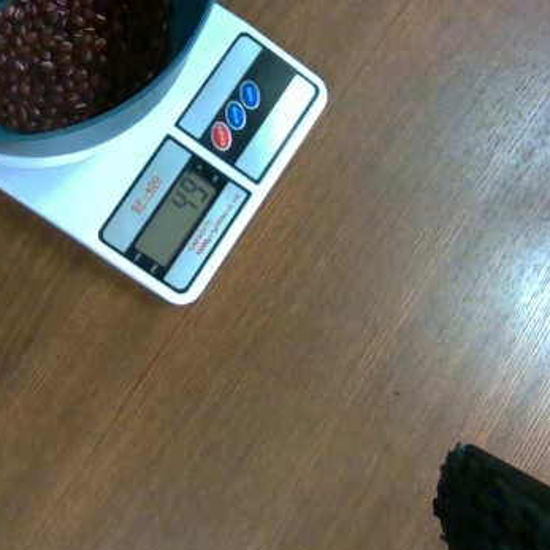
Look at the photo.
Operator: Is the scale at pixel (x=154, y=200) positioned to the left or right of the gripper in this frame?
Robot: Left
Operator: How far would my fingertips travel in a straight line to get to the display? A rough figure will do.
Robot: About 20 centimetres
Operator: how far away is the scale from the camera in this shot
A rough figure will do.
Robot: About 28 centimetres
